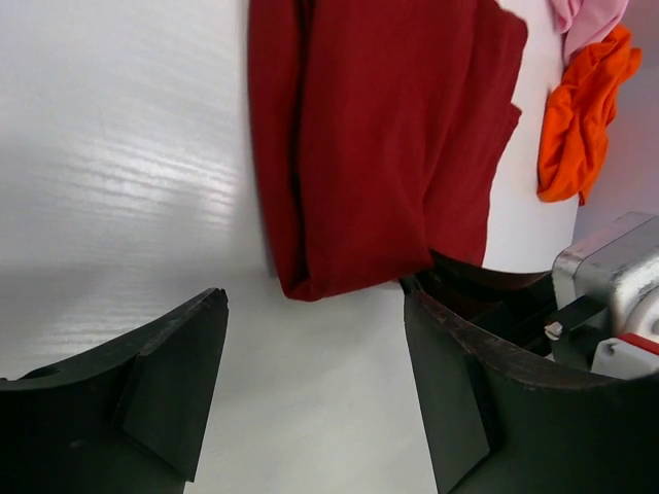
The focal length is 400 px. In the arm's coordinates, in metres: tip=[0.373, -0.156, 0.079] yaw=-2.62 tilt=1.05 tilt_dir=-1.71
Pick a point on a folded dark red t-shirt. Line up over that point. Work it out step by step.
Folded dark red t-shirt: pixel (381, 135)
Spot straight below the gripper: (217, 274)
Offset right in the picture ≈ 0.081 m
Offset up in the picture ≈ 0.070 m
Picture right, in the arm's axes = (cos(yaw), sin(yaw)) = (cos(-2.62), sin(-2.62)) = (-0.867, -0.498)
Picture up, in the arm's axes = (-sin(yaw), cos(yaw)) = (0.498, -0.867)
Move = offset right × picture right + offset up × picture up = 0.081 × (-0.867, -0.498) + 0.070 × (0.498, -0.867) = (-0.035, -0.101) m
Goal = tip + move = (0.373, -0.156) + (-0.035, -0.101) = (0.338, -0.257) m
Length of the move = √((-0.035)² + (-0.101)²) = 0.107 m
Lined up before the move (within 0.02 m)? 0.107 ≥ 0.02, so no
